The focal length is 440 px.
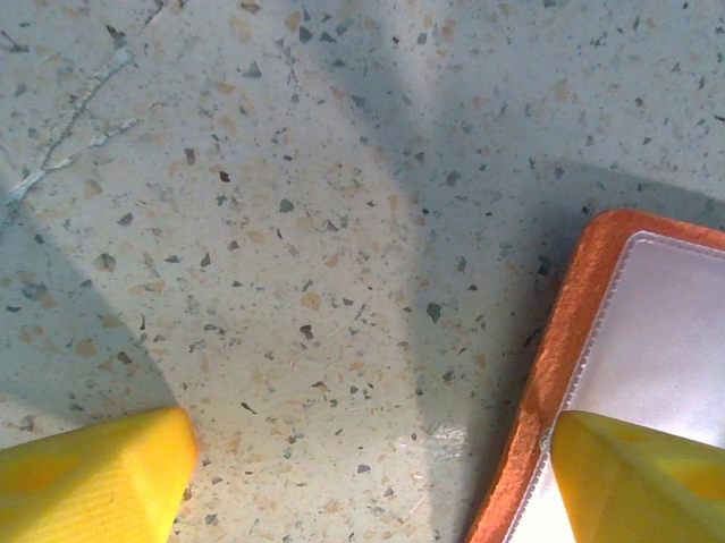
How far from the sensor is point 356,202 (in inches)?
3.55

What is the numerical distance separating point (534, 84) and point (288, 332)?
7.3 cm

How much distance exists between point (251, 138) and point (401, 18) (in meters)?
0.037

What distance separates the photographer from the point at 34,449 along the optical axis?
71 millimetres

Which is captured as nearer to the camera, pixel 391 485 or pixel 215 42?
pixel 215 42

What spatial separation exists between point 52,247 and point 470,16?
0.303 ft

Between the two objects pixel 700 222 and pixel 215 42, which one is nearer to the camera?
pixel 215 42

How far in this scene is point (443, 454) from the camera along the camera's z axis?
0.104m

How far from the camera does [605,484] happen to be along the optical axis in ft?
0.241

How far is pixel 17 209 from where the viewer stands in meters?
0.080

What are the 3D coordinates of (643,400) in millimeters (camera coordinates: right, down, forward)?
(67, 31, 104)

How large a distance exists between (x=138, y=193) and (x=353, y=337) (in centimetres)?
5.1

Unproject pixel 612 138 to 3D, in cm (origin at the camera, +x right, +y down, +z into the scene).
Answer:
(5.5, -2.9, 9.6)

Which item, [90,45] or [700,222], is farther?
[700,222]

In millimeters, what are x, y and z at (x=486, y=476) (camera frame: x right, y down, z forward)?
(30, 50, 107)

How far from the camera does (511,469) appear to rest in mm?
103

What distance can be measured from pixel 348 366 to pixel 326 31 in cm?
6.8

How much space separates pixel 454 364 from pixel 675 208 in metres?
0.064

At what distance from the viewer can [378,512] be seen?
0.342ft

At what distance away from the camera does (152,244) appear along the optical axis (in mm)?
85

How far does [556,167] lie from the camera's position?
0.313 ft
